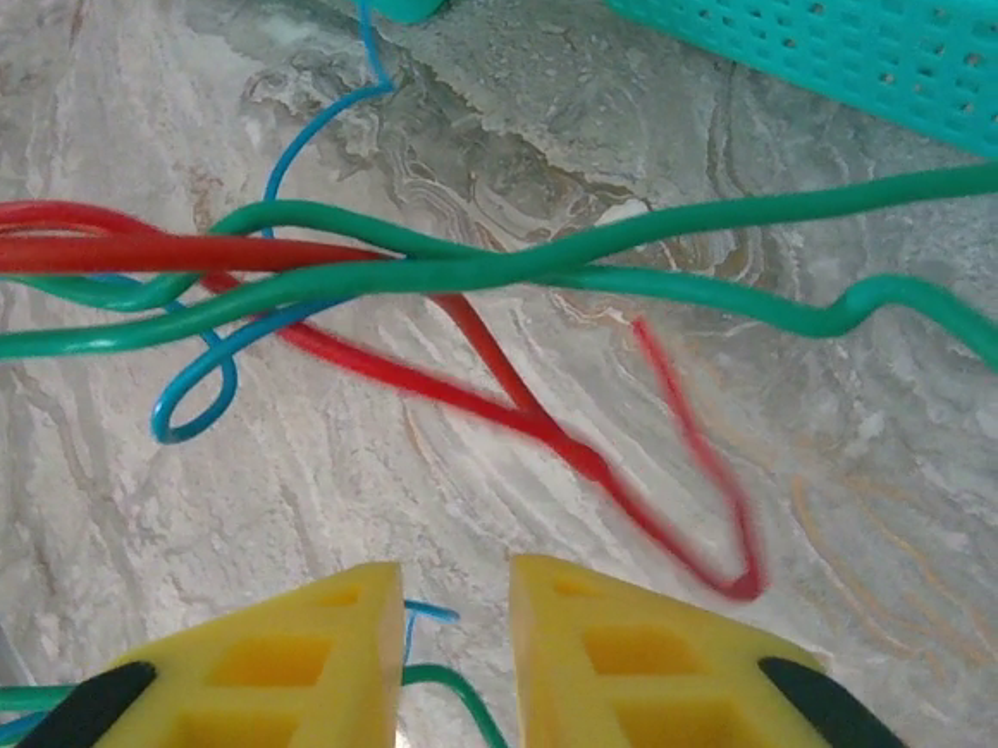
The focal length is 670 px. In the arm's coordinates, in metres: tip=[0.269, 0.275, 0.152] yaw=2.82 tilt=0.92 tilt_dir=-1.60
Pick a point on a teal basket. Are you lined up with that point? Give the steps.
Teal basket: pixel (873, 16)
Where the gripper would land if lowered vertically: (614, 613)
Error right in the picture: about 0.094 m
Error up in the picture: about 0.137 m
Picture right, in the arm's axes = (cos(yaw), sin(yaw)) = (cos(2.82), sin(2.82)) = (-0.949, 0.316)
Picture up, in the arm's axes = (-sin(yaw), cos(yaw)) = (-0.316, -0.949)
Move = error right * picture right + error up * picture up = 0.094 * (-0.949, 0.316) + 0.137 * (-0.316, -0.949) = (-0.132, -0.100) m
Goal = tip + move = (0.269, 0.275) + (-0.132, -0.100) = (0.137, 0.175) m
Distance to move = sqrt((-0.132)^2 + (-0.100)^2) = 0.166 m
Lined up (within 0.02 m)? 0.166 >= 0.02, so no
